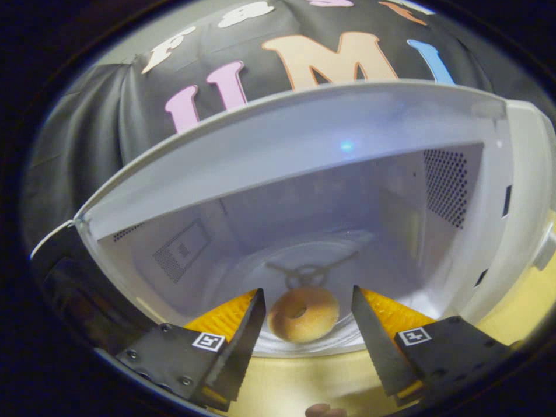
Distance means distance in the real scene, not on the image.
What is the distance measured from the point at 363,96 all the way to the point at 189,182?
0.07 meters

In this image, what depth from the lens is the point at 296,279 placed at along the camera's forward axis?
0.23 meters

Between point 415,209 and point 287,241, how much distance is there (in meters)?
0.22

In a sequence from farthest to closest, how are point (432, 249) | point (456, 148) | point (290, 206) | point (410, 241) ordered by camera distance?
1. point (290, 206)
2. point (410, 241)
3. point (432, 249)
4. point (456, 148)

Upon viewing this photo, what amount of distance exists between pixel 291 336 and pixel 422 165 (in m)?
0.20

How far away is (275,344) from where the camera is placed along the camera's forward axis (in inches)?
5.47

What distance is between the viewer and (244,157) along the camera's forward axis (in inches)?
2.52

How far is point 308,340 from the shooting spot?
12.3 cm

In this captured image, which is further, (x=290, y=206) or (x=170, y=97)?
(x=170, y=97)

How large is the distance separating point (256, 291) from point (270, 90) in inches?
19.03

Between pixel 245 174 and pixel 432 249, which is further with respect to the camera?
pixel 432 249

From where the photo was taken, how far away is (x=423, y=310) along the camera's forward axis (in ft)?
0.38

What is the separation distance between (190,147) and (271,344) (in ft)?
0.65

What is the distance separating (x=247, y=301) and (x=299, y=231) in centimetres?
22.0

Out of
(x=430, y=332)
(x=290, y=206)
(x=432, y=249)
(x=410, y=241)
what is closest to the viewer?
(x=430, y=332)

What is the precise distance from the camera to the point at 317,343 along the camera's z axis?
0.13 m

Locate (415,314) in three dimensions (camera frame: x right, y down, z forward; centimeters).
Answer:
(8.0, 7.4, 7.2)

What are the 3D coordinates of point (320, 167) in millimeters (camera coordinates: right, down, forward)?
(15, -17, 63)

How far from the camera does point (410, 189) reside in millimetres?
146

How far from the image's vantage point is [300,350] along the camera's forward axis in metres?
0.13

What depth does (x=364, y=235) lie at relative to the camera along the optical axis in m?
0.27

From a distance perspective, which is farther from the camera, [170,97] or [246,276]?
[170,97]

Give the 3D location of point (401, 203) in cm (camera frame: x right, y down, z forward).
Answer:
(13.6, -0.7, 17.5)
